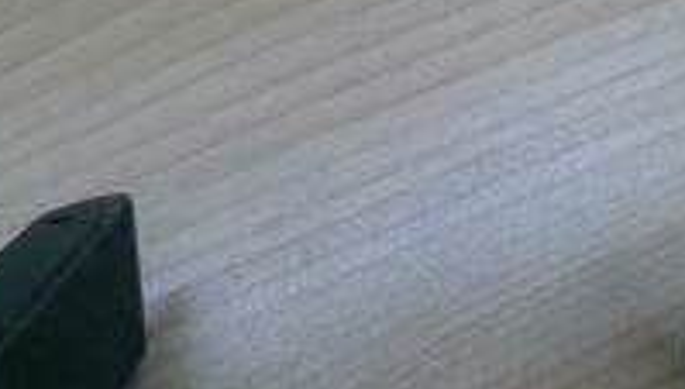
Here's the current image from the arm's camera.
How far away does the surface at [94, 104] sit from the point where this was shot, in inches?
It's roughly 6.3 inches from the lens.
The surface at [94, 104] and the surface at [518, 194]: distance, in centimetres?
About 9.3 centimetres.
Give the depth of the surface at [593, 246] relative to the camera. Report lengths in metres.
Somewhere near 0.157 metres.
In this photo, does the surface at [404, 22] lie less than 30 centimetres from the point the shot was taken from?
Yes
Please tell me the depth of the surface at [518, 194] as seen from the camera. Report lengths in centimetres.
Approximately 16.0 centimetres.
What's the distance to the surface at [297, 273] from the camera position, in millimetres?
Roughly 147 millimetres from the viewpoint.
